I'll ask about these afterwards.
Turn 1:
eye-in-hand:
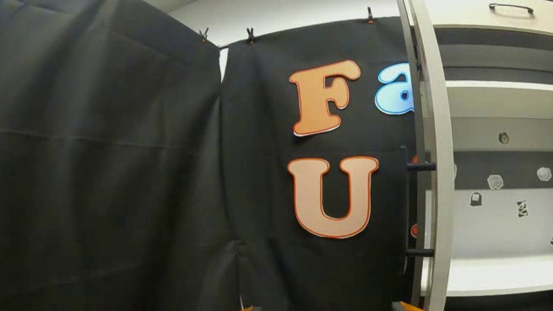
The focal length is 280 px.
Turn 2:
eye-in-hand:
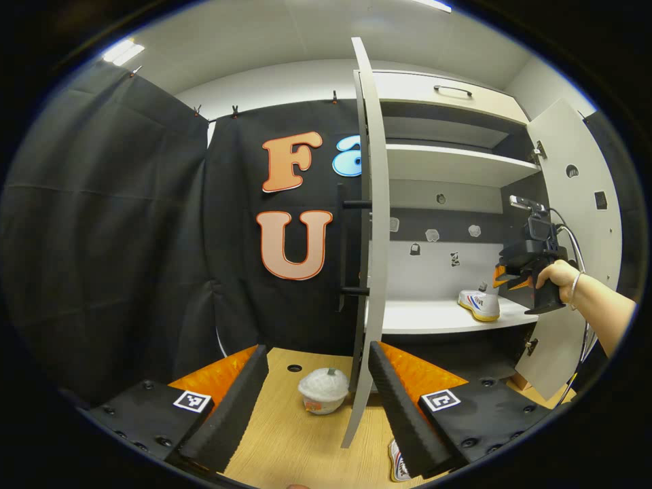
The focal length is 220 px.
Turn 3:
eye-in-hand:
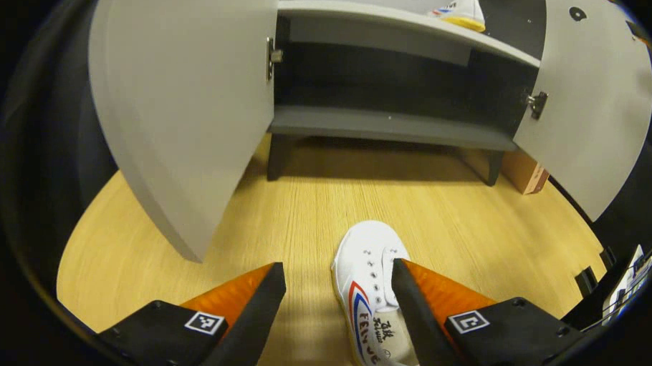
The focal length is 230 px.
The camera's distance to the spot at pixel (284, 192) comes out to 418 mm.
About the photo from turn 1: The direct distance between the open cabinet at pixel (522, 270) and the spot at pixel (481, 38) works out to 642 mm.
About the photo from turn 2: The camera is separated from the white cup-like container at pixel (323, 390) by 406 mm.
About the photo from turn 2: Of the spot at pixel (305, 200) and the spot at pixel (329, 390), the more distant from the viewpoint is the spot at pixel (305, 200).
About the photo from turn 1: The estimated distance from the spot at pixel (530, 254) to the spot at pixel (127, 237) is 1175 mm.
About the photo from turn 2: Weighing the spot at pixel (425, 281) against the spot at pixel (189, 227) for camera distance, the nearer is the spot at pixel (425, 281).
